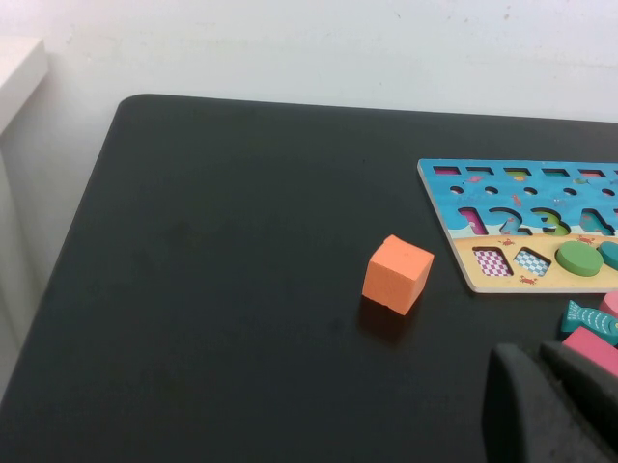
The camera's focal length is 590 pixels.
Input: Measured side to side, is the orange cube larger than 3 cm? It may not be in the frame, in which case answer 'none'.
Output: Yes.
